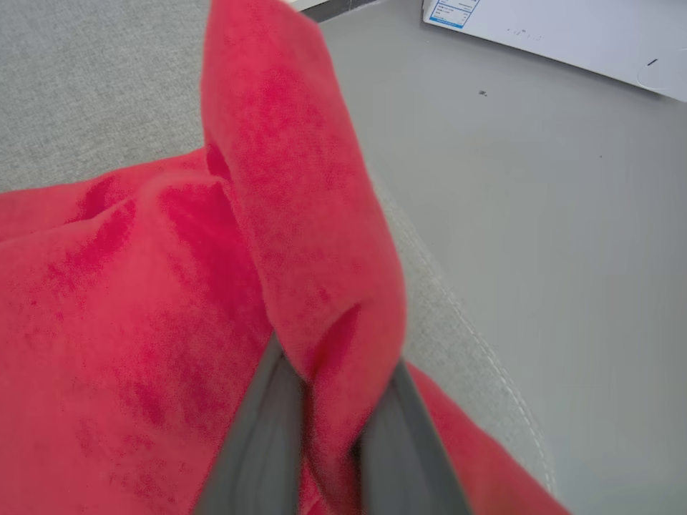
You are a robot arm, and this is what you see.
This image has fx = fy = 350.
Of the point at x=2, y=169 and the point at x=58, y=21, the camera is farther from the point at x=58, y=21.
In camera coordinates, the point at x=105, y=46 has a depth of 171 mm.
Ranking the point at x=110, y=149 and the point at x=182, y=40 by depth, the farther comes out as the point at x=182, y=40.
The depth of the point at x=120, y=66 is 169 mm.
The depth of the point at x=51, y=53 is 162 mm.
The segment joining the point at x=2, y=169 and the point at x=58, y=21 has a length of 93 mm.
